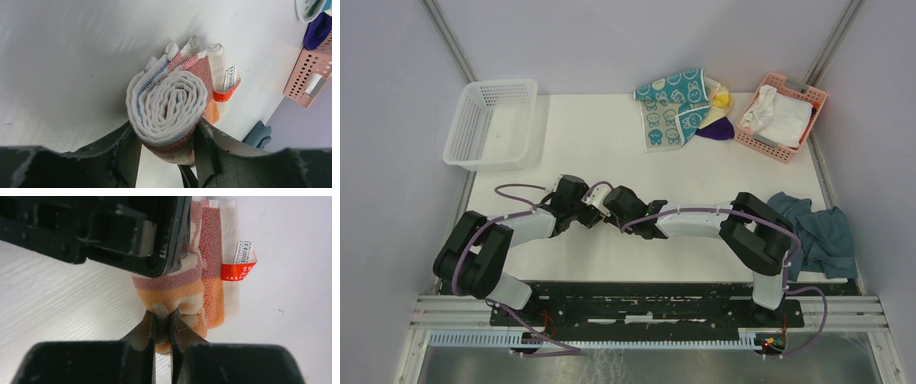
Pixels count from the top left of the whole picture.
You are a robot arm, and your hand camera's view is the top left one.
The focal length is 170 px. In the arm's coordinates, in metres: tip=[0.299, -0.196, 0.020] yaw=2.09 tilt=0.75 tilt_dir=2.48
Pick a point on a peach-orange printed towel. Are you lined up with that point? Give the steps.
Peach-orange printed towel: at (168, 101)
Where the gripper would land if lowered vertically: (155, 107)
Error right in the picture ≈ -0.011 m (measured parallel to the ground, though from here the point appears right of the landing spot)
Error up in the picture ≈ 0.031 m
Picture right, in the arm's axes = (cos(yaw), sin(yaw)) = (cos(2.09), sin(2.09)) = (-0.496, 0.868)
Picture up, in the arm's axes = (-sin(yaw), cos(yaw)) = (-0.868, -0.496)
Move = error right × picture right + error up × picture up = -0.011 × (-0.496, 0.868) + 0.031 × (-0.868, -0.496) = (-0.021, -0.025) m
Goal = tip + move = (0.299, -0.196) + (-0.021, -0.025) = (0.278, -0.221) m
Length of the move = √((-0.021)² + (-0.025)²) = 0.033 m
Lined up (within 0.02 m)? 0.033 ≥ 0.02, so no
